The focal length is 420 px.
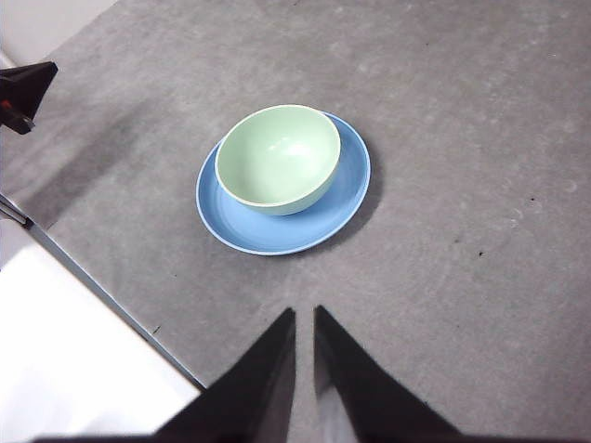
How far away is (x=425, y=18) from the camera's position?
0.587 metres

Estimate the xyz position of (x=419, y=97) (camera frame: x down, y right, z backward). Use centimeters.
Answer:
(-15.4, 15.3, -51.6)

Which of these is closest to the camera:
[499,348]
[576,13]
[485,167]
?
[499,348]

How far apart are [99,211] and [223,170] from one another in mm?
190

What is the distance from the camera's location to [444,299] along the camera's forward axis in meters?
0.386

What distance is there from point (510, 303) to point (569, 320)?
4.7 centimetres

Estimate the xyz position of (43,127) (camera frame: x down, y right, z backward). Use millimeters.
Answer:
(-141, -378, -637)

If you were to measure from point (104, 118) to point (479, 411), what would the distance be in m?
0.594

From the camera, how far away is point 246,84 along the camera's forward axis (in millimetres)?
596

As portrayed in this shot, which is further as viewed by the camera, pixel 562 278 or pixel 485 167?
pixel 485 167

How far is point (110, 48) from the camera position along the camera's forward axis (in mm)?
708

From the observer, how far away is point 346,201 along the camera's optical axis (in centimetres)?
45.4

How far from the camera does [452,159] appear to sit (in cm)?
46.0

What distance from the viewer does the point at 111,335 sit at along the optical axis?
44.0cm

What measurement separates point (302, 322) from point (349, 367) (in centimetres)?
32.4

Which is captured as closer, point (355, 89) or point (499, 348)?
point (499, 348)

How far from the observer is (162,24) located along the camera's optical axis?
28.12 inches

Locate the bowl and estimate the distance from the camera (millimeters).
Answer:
(277, 158), 493 millimeters
